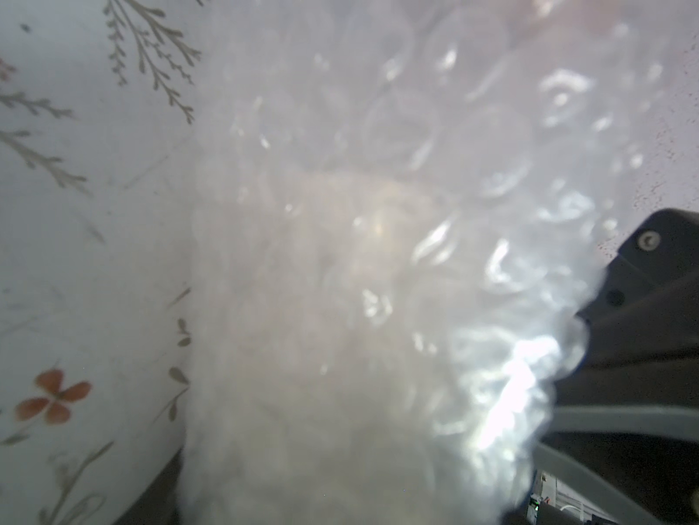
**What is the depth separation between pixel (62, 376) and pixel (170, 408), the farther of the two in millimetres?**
22 mm

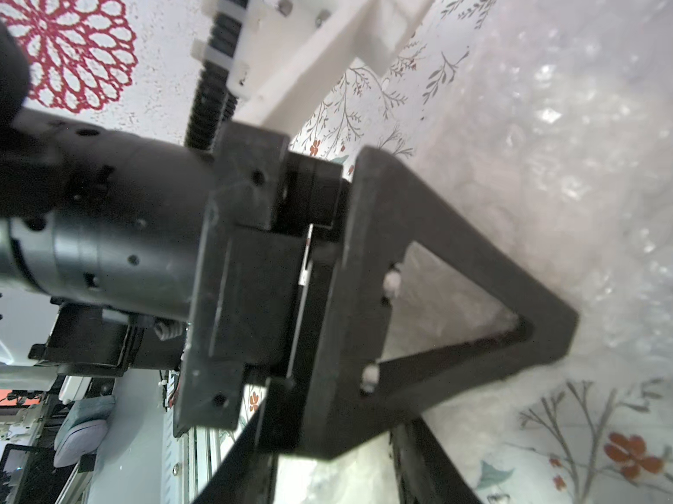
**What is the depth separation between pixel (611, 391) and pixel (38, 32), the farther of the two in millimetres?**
284 mm

